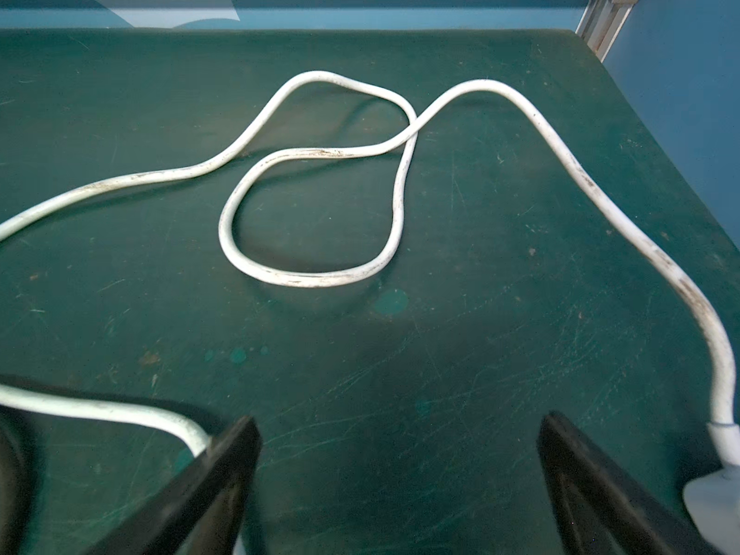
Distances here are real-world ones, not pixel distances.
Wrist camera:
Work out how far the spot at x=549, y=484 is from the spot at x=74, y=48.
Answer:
493mm
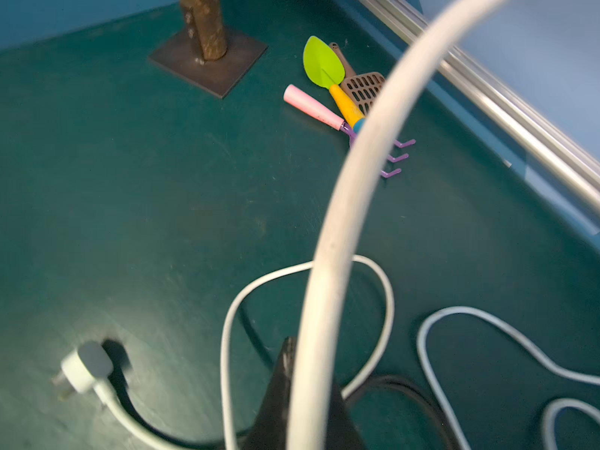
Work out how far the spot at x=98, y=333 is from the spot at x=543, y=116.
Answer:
624mm
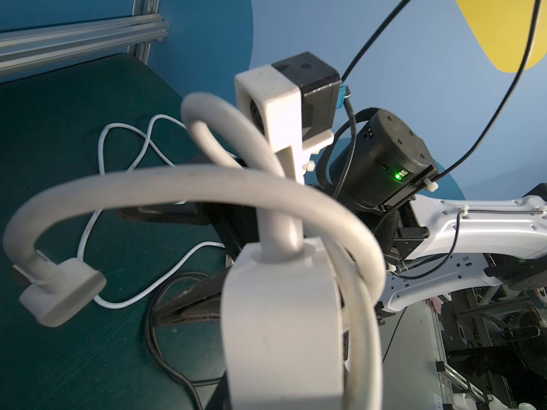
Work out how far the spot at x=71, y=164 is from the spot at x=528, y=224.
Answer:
635mm
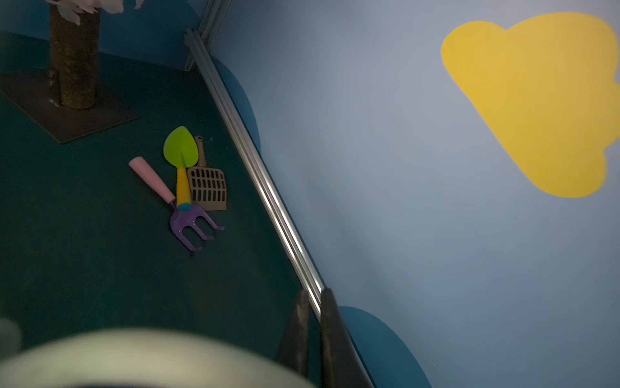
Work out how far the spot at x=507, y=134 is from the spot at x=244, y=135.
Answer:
522mm
